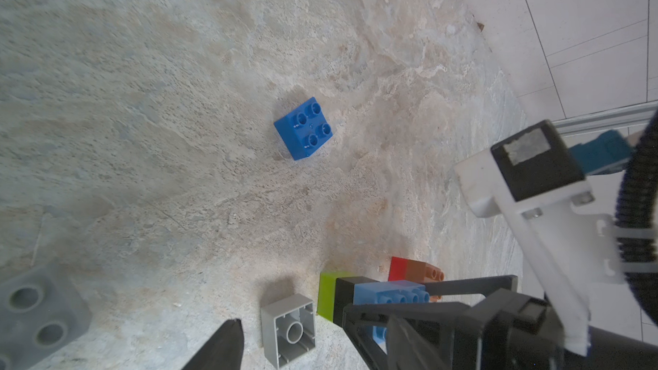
**To get my fingers lined up with the blue brick at (303, 128), which way and how far do I move sideways?**
0.9 cm left

**Give me the depth of the blue brick at (303, 128).**
about 17.2 cm

**In the gripper's camera frame: up or down to point at the blue brick at (303, 128)?**
up

